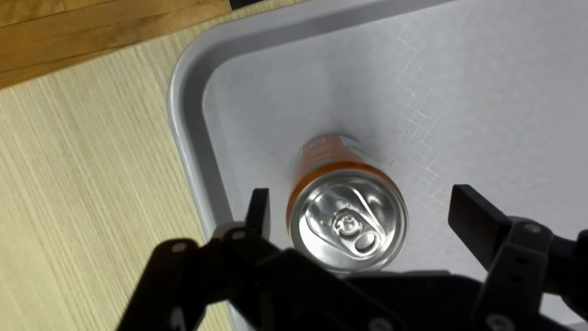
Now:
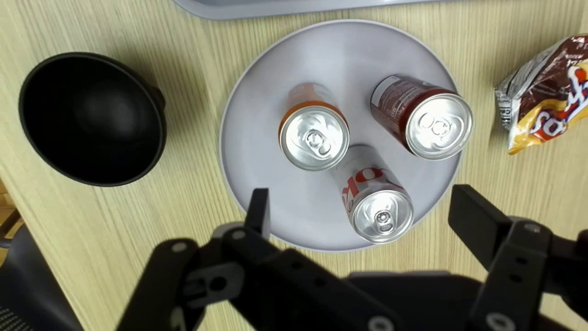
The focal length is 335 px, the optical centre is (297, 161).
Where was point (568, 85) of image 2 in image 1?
out of view
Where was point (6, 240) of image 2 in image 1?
out of view
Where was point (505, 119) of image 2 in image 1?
out of view
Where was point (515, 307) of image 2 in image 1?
on the gripper
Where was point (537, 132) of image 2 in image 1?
out of view
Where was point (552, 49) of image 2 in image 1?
out of view
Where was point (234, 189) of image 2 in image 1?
out of view
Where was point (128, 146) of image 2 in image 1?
out of view
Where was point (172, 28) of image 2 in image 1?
out of view
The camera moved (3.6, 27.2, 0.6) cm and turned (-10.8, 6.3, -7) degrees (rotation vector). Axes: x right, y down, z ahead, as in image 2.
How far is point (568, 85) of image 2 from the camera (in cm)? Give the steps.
In image 1: out of view, so can't triangulate
Estimated depth: about 30.0 cm
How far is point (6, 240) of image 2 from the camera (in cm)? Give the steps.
In image 1: out of view, so can't triangulate
Estimated depth: about 75.5 cm
